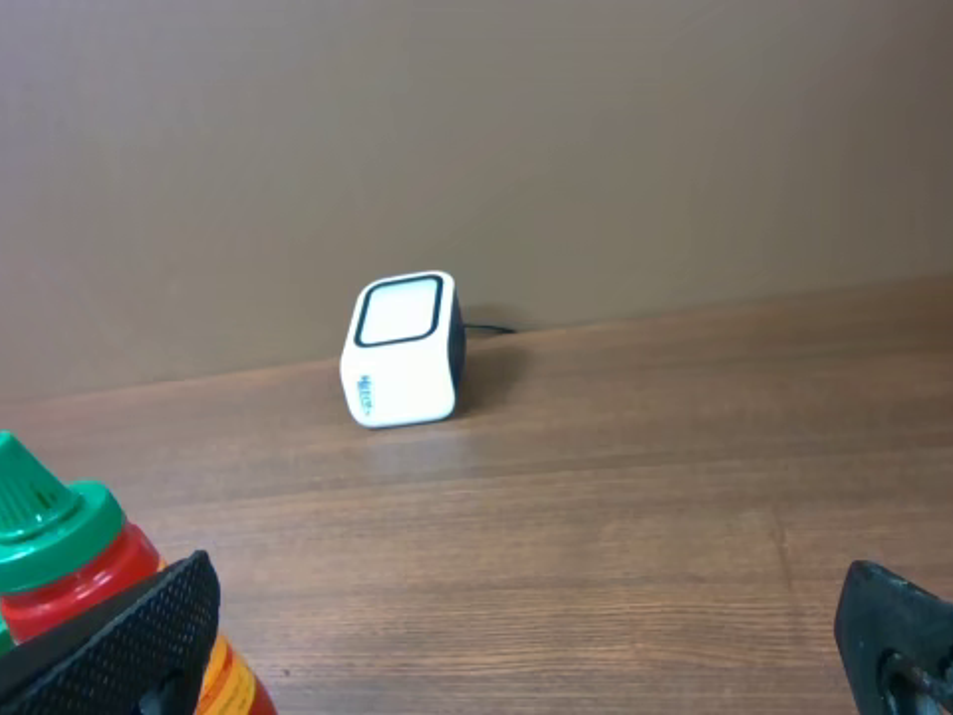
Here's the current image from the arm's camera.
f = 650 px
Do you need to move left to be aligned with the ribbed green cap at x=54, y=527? Yes
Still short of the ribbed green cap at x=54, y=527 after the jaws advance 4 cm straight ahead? Yes
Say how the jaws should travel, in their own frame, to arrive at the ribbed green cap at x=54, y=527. Left 14.0 cm, then down 5.3 cm, then forward 7.7 cm
